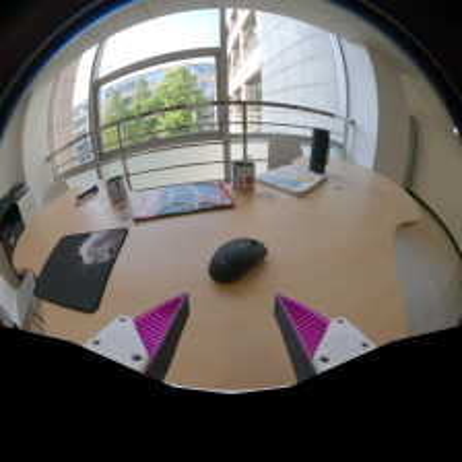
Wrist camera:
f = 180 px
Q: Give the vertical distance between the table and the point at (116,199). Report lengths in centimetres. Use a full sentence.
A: Relative to the table, the height of the point at (116,199) is 2.0 cm.
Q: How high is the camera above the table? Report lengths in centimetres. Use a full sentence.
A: The camera is 23.2 cm above the table.
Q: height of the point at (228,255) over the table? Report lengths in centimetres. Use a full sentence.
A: Measured up from the table, the point at (228,255) is at 3.7 cm.
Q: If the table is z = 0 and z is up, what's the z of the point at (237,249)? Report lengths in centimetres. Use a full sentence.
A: Measured up from the table, the point at (237,249) is at 3.9 cm.
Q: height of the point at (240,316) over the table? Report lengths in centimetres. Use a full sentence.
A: Measured up from the table, the point at (240,316) is at 0.0 cm.
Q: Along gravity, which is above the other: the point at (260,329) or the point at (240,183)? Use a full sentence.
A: The one that's higher is the point at (240,183).
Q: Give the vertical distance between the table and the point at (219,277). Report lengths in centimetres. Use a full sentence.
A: The point at (219,277) is 1.7 cm above the table.
